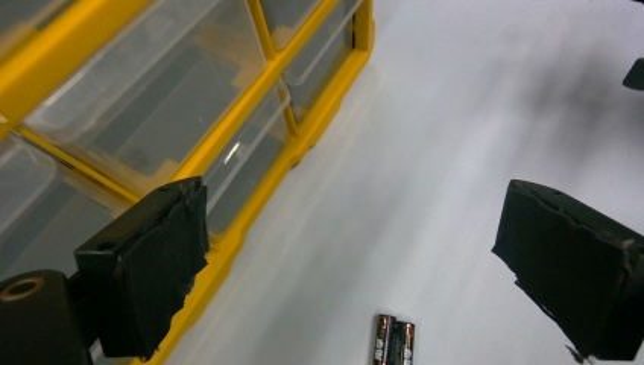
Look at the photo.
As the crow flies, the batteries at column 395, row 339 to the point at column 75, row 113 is 23.4 cm.
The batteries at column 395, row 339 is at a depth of 24.0 cm.
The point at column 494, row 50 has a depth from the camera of 35.5 cm.
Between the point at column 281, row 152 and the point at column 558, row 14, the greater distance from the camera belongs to the point at column 558, row 14.
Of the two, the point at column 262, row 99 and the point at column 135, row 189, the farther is the point at column 262, row 99.
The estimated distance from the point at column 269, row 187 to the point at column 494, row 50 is 28.3 cm.
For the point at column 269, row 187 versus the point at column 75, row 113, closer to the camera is the point at column 75, row 113.
